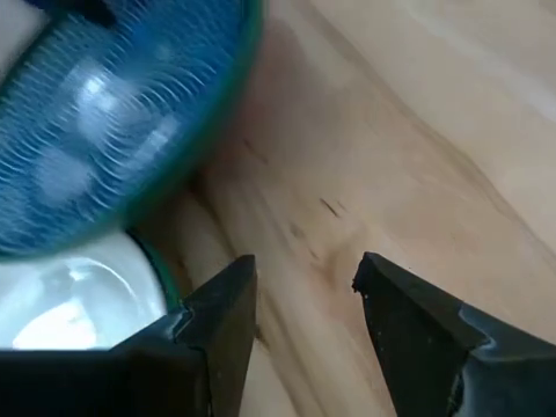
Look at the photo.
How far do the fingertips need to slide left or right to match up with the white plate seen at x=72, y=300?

14.9 cm to the left

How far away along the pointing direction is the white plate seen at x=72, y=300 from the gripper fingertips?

11.6 cm

